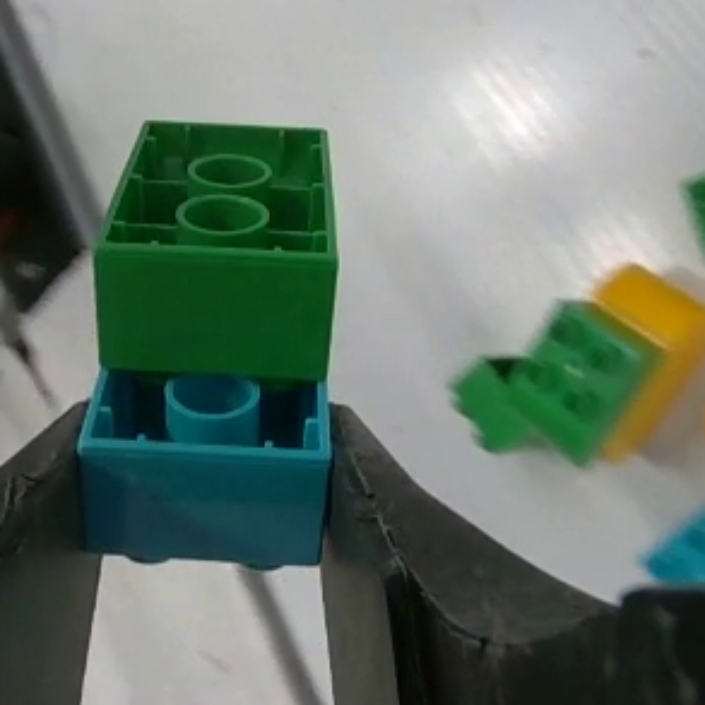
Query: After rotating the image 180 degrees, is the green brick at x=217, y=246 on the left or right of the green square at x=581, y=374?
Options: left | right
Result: right
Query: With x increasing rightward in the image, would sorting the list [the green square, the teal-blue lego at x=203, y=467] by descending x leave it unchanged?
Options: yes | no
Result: yes
